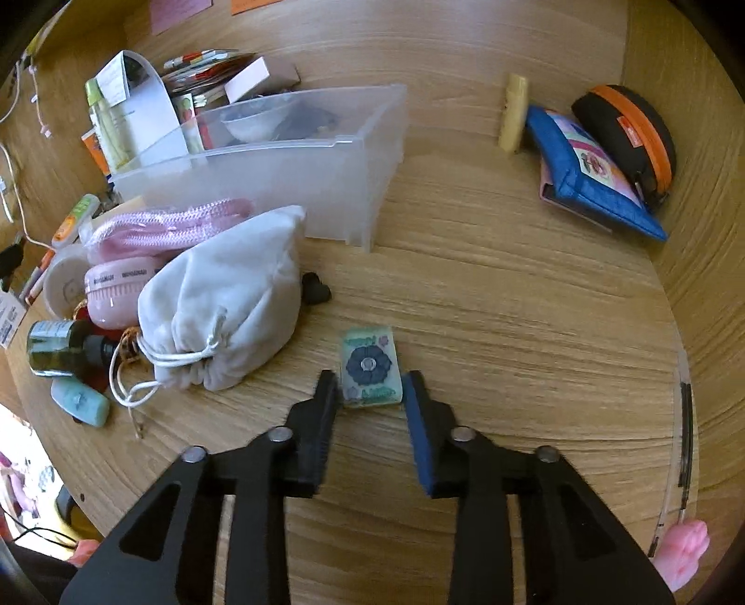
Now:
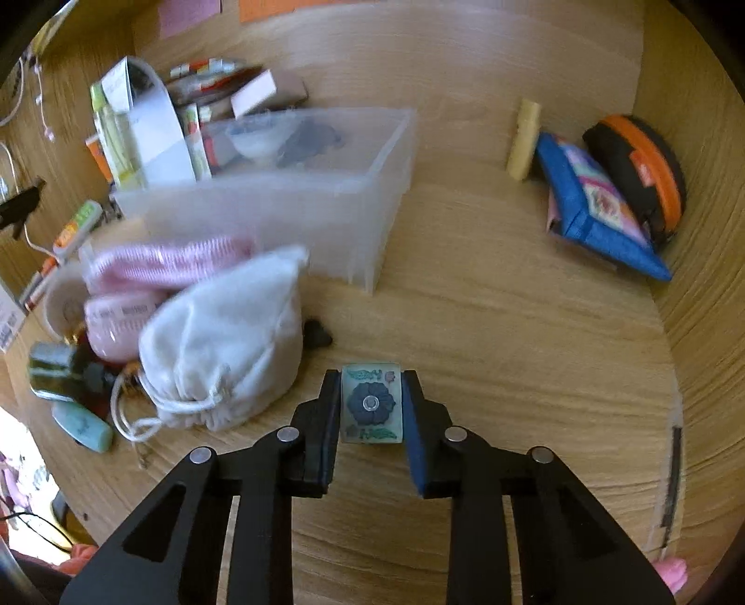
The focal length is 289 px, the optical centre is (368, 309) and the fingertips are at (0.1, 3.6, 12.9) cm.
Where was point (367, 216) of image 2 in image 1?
[361, 177]
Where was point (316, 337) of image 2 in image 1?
[314, 292]
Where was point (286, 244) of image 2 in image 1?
[283, 206]
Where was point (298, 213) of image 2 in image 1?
[293, 180]
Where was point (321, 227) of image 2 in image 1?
[317, 191]
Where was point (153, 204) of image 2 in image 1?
[151, 182]
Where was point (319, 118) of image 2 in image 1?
[312, 100]
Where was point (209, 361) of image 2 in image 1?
[207, 308]
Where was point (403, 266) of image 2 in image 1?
[400, 227]
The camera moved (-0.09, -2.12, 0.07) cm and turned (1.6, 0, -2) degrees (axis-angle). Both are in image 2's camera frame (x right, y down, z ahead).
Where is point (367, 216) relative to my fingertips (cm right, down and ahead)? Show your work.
Same point in image 1: (361, 177)
Lens distortion: too large to triangulate
Depth by eye ≈ 13.6 cm
Right of the camera = (x - centre x) · depth / focal length = (367 - 368) · 13.6 / 289 = 0.0 cm
Down from the camera = (y - centre y) · depth / focal length = (216 - 309) · 13.6 / 289 = -4.4 cm
Offset = (right, down, depth) - fingertips = (0.0, -4.4, 13.6) - (0.1, 3.6, 12.9) = (-0.1, -8.0, 0.7) cm
Between the fingers? no
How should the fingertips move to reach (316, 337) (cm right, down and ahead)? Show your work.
Same point in image 1: (314, 292)
Lens distortion: small
With the camera's turn undone = (314, 292) rotated by (-1.6, 0, 2) degrees = (315, 298)
Shift in y = 298 - 337 = -39 px
Pixels from centre = 298 - 309 = -11 px
Depth = (focal length · move down - pixels from centre · move ahead) / shift = (289 · (-2.12) - (-11) · 0.07) / (-39) = (-612.68 - (-0.77)) / (-39) = -611.91 / (-39) = 15.7 cm
Right of the camera = (x - centre x) · depth / focal length = (316 - 368) · 15.7 / 289 = -2.8 cm
Down from the camera = (y - centre y) · depth / focal length = (337 - 309) · 15.7 / 289 = 1.5 cm
Offset = (right, down, depth) - fingertips = (-2.8, 1.5, 15.7) - (0.1, 3.6, 12.9) = (-2.9, -2.1, 2.8) cm
Between the fingers? no
